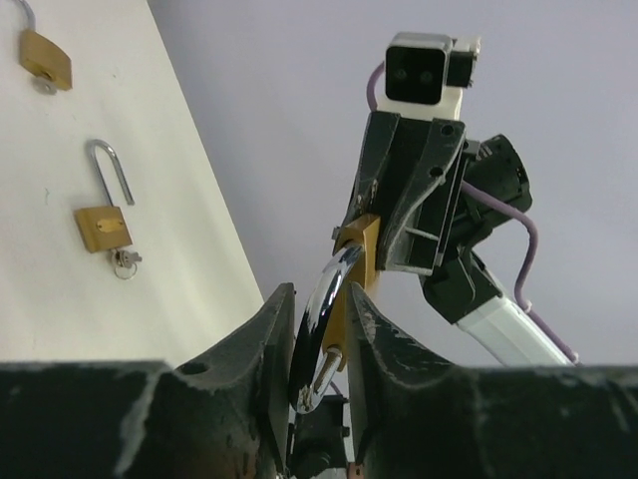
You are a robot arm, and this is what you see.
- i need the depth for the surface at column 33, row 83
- 382 millimeters
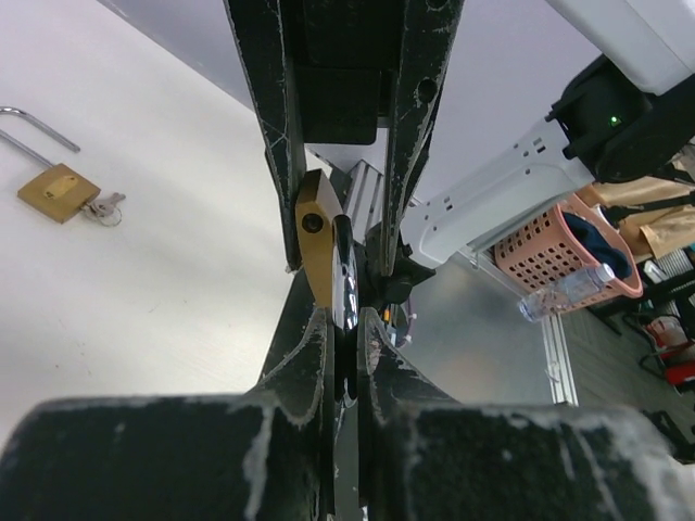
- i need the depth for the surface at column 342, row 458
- 466 millimeters
